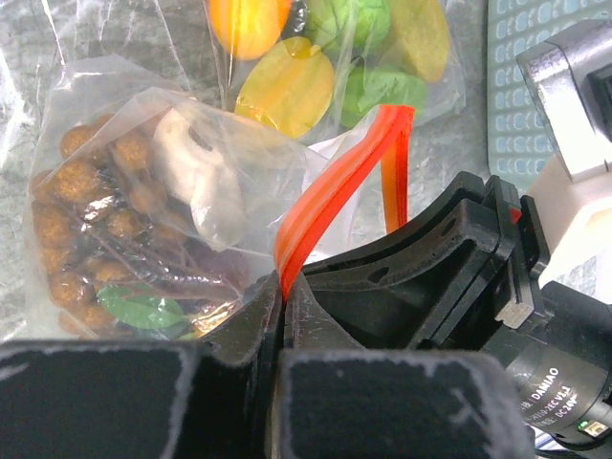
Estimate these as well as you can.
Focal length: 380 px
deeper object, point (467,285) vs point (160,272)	Point (160,272)
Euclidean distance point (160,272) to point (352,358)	269 mm
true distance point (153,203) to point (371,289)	188 mm
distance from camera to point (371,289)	145 mm
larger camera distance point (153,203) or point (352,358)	Point (153,203)
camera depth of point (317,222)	119 mm
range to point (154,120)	266 mm
